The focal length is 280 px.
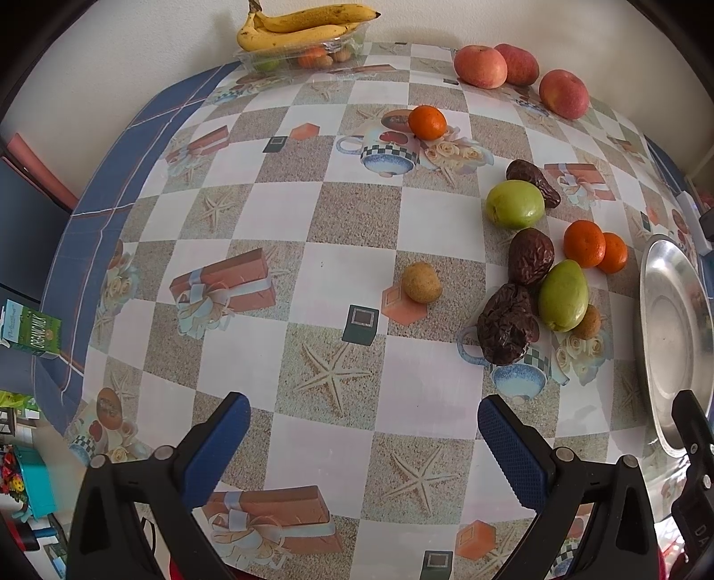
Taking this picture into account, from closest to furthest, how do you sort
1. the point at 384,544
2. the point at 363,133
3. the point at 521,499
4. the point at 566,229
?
the point at 521,499 → the point at 384,544 → the point at 566,229 → the point at 363,133

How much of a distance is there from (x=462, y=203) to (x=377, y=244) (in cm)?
8.0

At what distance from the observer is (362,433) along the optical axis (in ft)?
0.53

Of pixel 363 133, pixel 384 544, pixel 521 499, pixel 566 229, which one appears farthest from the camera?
pixel 363 133

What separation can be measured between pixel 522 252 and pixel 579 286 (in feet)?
0.16

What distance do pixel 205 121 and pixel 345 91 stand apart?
0.19m

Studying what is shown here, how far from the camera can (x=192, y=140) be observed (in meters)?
0.25

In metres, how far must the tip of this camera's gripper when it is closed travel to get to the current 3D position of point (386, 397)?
0.04

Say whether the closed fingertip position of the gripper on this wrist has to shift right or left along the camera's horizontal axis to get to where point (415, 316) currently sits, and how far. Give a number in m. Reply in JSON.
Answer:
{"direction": "right", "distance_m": 0.035}

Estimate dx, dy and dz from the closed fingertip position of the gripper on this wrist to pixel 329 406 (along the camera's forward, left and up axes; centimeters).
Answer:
(3.5, 2.0, -2.4)

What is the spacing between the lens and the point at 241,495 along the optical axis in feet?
0.49

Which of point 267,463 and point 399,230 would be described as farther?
point 399,230

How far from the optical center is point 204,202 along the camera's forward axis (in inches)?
8.56

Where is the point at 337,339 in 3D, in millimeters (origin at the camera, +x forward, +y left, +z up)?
(176, 16, -17)

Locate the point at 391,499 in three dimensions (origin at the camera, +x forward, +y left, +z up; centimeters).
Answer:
(14.6, -1.9, -11.9)

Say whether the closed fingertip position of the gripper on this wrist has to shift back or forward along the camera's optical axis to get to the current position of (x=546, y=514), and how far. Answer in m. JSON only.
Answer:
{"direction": "back", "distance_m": 0.090}

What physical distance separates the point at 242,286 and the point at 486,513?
241 millimetres

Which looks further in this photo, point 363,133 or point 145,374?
point 363,133

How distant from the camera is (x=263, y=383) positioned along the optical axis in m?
0.17

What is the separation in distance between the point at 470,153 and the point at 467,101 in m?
0.10

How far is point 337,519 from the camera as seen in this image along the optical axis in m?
0.14

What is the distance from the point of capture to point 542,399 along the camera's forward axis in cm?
15.6

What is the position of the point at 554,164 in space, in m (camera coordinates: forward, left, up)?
(0.203, -0.203, 0.157)

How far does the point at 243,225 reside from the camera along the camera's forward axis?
0.20 metres

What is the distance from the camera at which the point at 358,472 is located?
153 millimetres

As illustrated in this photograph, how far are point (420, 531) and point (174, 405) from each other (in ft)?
0.66

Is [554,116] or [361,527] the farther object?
[554,116]
